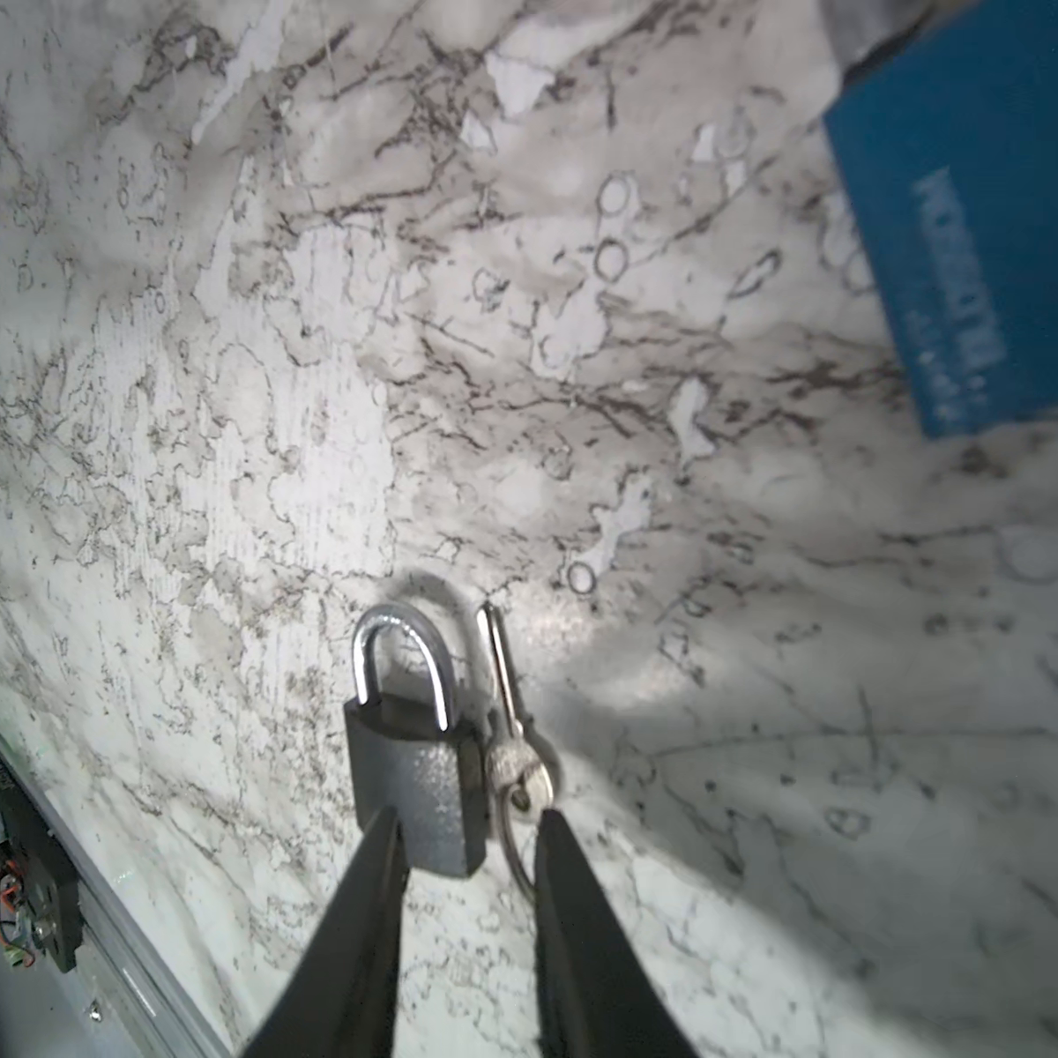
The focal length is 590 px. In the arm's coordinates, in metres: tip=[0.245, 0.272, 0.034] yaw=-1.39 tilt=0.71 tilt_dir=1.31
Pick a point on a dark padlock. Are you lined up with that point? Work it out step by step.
Dark padlock: at (413, 743)
Going straight down, the gripper lands at: (537, 776)
Gap right in the picture ≈ -0.022 m
Gap up in the picture ≈ 0.003 m
Picture right, in the arm's axes = (cos(yaw), sin(yaw)) = (cos(-1.39), sin(-1.39)) = (0.180, -0.984)
Picture up, in the arm's axes = (-sin(yaw), cos(yaw)) = (0.984, 0.180)
Move = gap right × picture right + gap up × picture up = -0.022 × (0.180, -0.984) + 0.003 × (0.984, 0.180) = (-0.001, 0.022) m
Target = tip + move = (0.245, 0.272) + (-0.001, 0.022) = (0.244, 0.294) m
Distance to move = √((-0.001)² + 0.022²) = 0.022 m
Lined up (within 0.02 m)? 0.022 ≥ 0.02, so no
